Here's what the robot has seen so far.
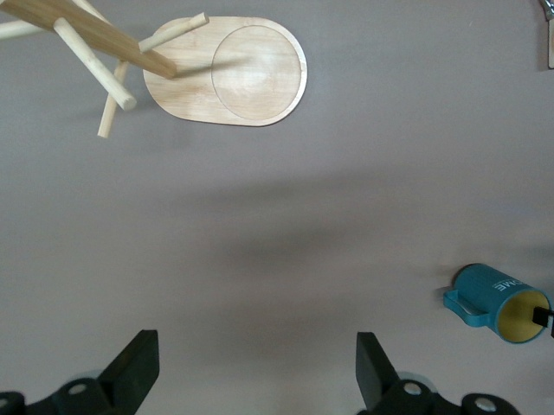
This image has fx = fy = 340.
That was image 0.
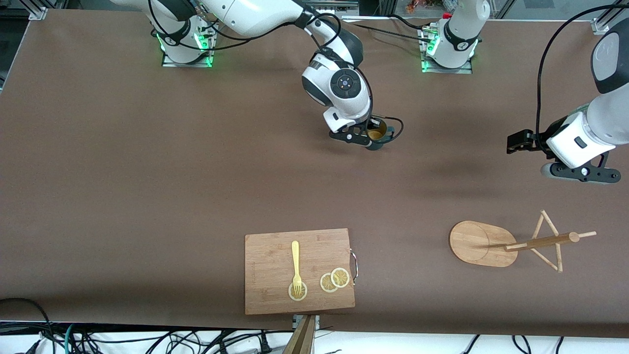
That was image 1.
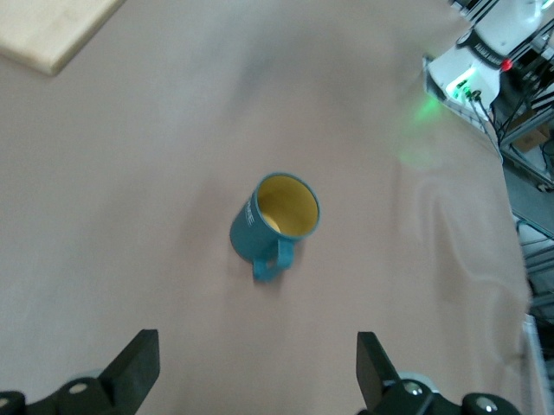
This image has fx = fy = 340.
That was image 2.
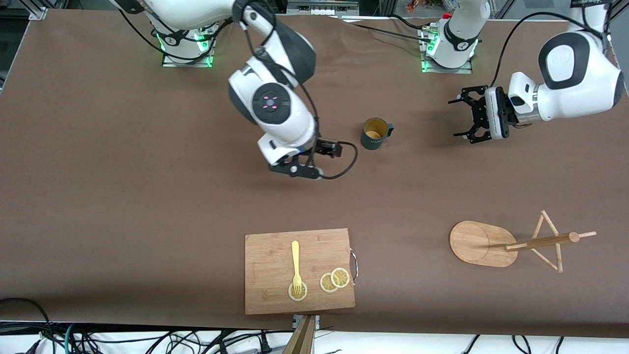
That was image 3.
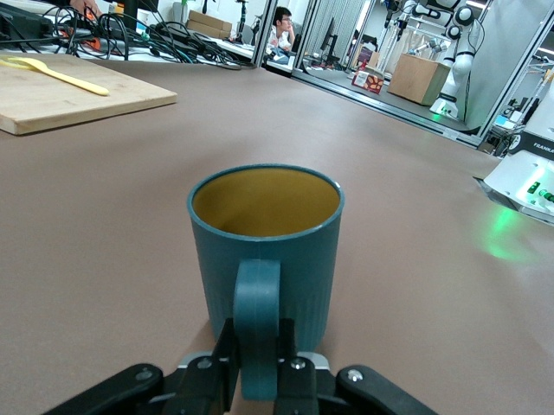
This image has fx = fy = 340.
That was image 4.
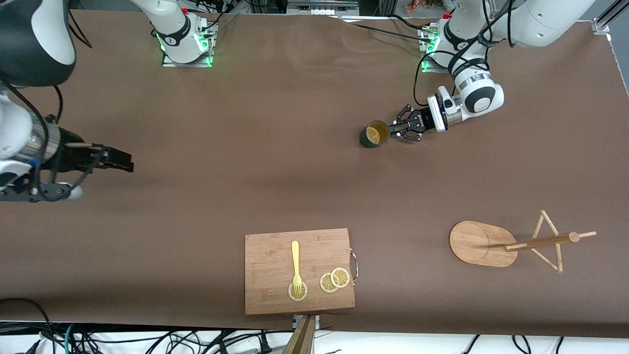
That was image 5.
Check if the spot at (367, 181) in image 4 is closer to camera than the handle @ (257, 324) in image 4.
no
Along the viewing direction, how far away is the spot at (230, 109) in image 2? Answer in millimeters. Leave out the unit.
530
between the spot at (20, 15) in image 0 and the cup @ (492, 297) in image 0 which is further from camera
cup @ (492, 297) in image 0
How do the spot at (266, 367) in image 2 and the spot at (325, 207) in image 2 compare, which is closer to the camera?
spot at (266, 367) in image 2
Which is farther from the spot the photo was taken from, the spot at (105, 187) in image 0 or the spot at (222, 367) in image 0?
spot at (222, 367) in image 0
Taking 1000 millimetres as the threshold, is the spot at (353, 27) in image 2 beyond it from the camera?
no
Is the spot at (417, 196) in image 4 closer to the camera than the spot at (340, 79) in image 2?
yes
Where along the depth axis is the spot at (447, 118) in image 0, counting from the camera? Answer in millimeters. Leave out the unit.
466
